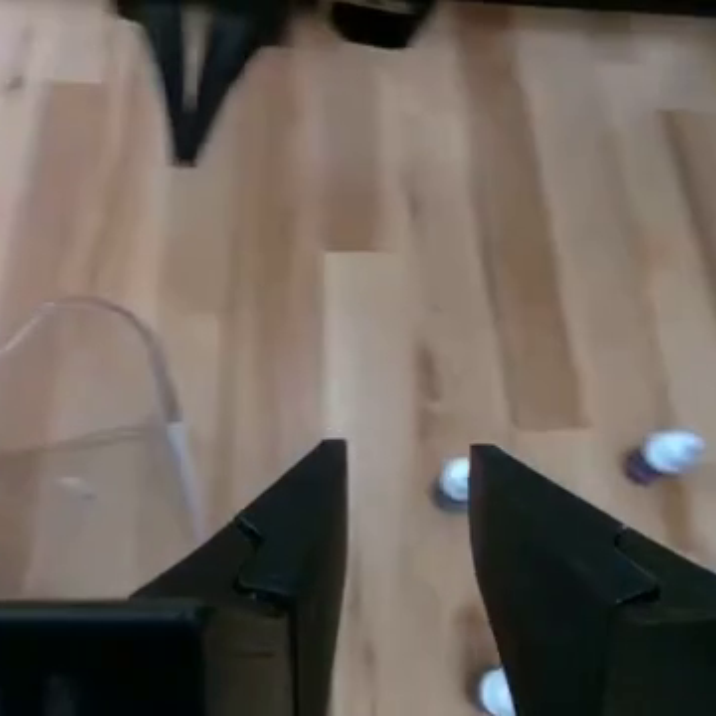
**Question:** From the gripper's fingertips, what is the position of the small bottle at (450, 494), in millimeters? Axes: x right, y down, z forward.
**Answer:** 29, 38, 171

